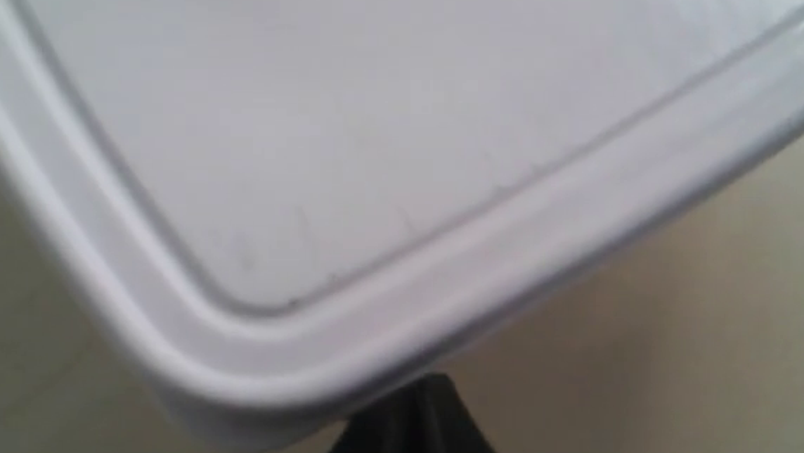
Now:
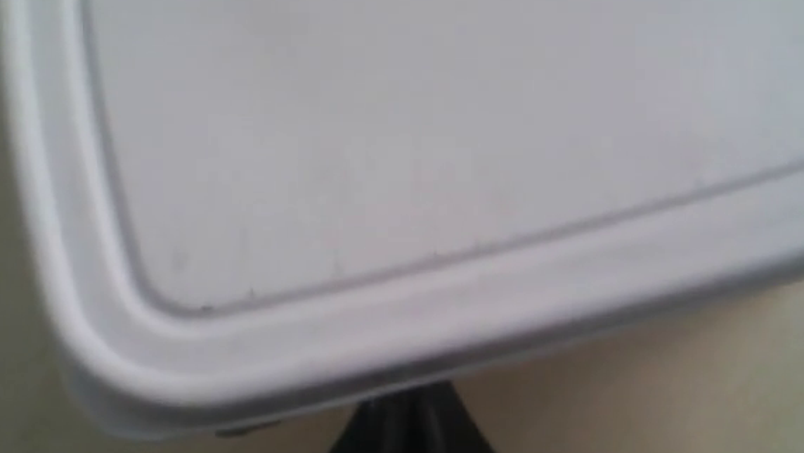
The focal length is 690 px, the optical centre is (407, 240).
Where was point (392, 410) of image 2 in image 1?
on the gripper
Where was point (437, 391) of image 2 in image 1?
on the gripper
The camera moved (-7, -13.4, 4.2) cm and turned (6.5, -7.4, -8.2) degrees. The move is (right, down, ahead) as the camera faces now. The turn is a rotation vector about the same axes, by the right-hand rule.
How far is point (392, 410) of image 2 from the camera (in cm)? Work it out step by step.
In image 1: it moves with the camera, so can't triangulate
Depth by eye ≈ 10.1 cm
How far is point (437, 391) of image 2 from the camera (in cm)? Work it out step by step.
In image 1: it moves with the camera, so can't triangulate
Depth by eye ≈ 10.8 cm
